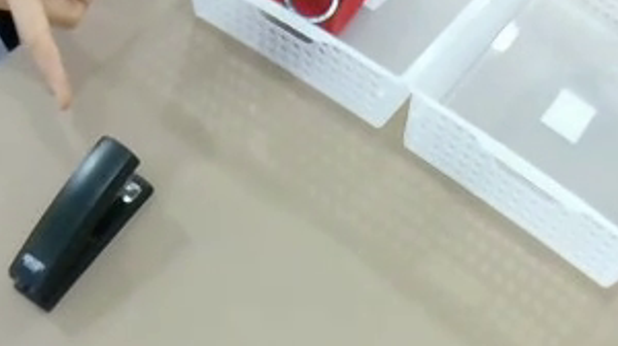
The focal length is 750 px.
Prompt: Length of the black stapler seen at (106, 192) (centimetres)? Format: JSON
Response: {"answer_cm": 11.7}

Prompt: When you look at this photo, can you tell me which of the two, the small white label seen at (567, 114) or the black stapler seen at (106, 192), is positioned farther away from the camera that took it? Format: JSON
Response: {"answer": "small white label"}

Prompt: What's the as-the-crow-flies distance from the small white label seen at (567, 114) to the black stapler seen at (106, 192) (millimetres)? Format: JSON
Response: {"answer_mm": 391}

